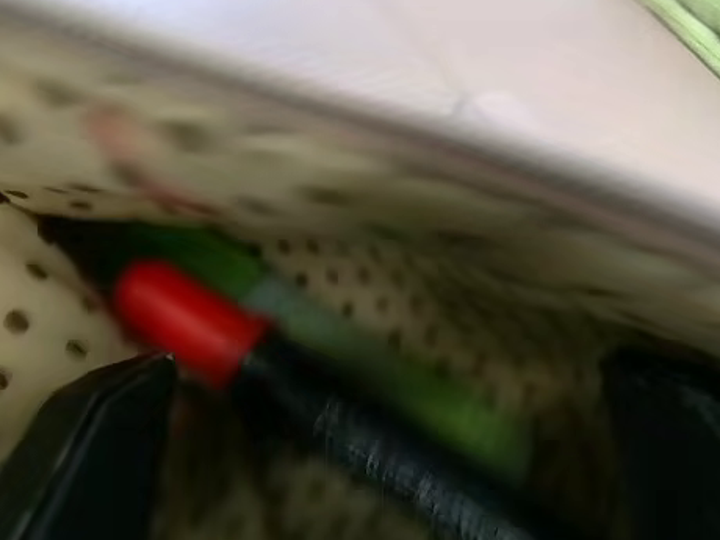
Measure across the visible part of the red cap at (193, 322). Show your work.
Physical span ~ 2.5 cm
Edges: (123, 276), (244, 356)
Span in pixels = sqrt((244 - 123)**2 + (356 - 276)**2) = 145 px
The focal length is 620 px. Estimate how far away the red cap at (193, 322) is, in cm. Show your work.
Distance = focal length * physical span / span in pixels = 620 * 2.5 / 145 = 10.7 cm
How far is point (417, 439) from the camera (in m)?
0.106
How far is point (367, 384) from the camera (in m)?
0.118
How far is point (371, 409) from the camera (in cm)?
10.8
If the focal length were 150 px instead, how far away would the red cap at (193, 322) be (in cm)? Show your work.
Distance = focal length * physical span / span in pixels = 150 * 2.5 / 145 = 2.6 cm
